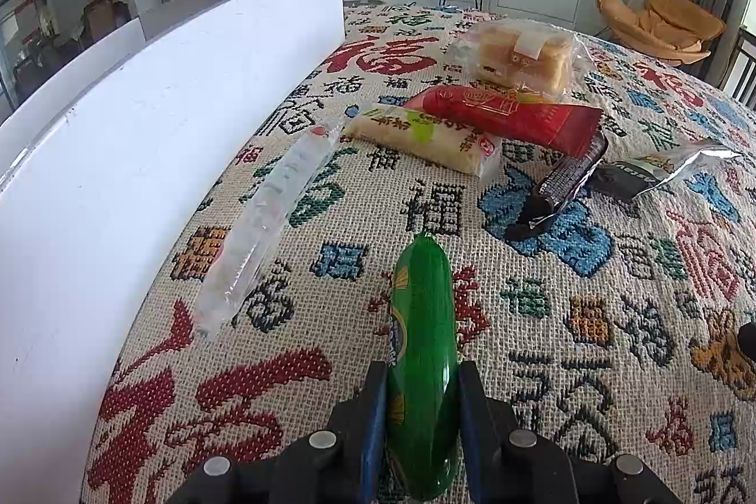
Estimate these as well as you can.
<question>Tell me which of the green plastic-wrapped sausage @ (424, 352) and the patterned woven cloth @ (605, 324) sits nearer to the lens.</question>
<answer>green plastic-wrapped sausage</answer>
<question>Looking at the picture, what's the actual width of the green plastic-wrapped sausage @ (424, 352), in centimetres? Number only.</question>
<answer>2.1</answer>
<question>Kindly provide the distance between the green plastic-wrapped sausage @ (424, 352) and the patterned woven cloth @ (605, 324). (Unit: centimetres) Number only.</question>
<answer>8.8</answer>
